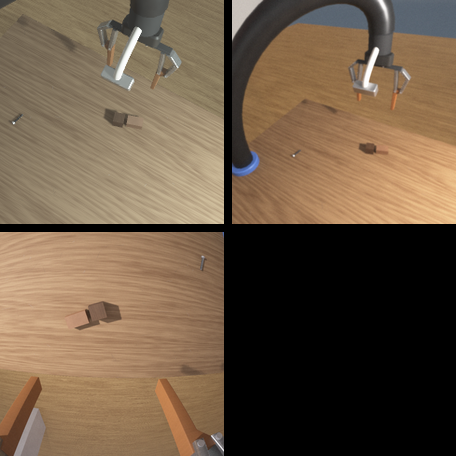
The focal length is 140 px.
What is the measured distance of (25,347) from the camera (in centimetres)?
28.1

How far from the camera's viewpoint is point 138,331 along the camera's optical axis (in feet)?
0.950

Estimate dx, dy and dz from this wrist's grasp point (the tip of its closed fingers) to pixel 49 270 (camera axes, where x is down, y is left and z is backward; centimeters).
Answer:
(-17.5, 10.7, -11.6)

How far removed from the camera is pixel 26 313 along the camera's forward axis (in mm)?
251

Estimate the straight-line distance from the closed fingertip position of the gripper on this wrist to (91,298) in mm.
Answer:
192

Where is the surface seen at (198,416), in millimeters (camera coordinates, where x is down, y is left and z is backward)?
(1266, -1557, -1958)

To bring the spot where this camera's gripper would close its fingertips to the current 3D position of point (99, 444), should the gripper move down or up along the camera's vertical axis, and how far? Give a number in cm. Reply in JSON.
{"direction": "down", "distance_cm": 170.9}

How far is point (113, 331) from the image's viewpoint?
0.285m

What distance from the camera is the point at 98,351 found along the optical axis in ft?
0.983

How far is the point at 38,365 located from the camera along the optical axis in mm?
301

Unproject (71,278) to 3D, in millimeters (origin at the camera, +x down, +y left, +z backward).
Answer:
(-123, 74, -236)

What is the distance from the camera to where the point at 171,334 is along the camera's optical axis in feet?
0.981

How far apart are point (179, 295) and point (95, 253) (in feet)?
0.617

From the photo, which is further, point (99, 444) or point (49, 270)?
point (99, 444)

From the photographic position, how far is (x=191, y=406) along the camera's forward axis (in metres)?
1.795

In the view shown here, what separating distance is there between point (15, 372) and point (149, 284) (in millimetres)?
1633

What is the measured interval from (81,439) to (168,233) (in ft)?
8.326

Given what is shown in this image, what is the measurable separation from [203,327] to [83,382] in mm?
1317

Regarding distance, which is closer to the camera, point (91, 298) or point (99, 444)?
point (91, 298)

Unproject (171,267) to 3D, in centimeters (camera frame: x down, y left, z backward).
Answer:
(-15.4, -12.4, -24.1)

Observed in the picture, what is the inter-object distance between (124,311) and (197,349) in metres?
0.219

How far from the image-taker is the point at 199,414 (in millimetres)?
1938

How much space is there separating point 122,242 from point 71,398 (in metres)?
1.604
